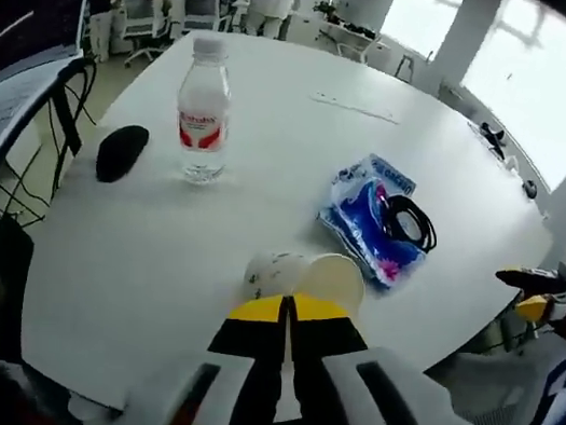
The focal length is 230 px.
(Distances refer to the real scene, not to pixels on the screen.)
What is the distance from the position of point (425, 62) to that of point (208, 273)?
3764mm

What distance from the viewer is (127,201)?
9.06 inches

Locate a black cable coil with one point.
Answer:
(409,220)

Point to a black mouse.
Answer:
(123, 150)

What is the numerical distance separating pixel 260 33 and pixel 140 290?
2875mm

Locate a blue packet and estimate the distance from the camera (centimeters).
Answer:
[367,218], 27.3 centimeters

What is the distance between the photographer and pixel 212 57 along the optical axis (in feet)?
0.498

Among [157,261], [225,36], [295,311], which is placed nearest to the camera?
[295,311]

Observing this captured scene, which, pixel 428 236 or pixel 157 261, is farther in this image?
pixel 428 236

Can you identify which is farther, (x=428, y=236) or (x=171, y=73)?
(x=171, y=73)

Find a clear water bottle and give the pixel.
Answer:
(203, 111)

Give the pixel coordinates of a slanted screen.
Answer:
(36, 14)

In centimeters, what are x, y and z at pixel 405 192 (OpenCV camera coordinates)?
(21.2, -3.2, 35.1)

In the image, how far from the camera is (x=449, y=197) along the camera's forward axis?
41.5 centimetres

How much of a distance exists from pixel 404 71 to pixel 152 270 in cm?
356.6

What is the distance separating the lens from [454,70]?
186.6cm

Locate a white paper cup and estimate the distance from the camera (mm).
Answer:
(308, 277), 128 mm

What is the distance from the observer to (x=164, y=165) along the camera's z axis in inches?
10.78

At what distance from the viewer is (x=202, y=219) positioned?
0.247 metres

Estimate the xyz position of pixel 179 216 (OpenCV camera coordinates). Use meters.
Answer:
(-0.118, 0.006, 0.241)

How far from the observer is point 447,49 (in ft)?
6.055

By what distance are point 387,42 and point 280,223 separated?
14.633 feet

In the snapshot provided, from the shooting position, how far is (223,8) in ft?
6.229
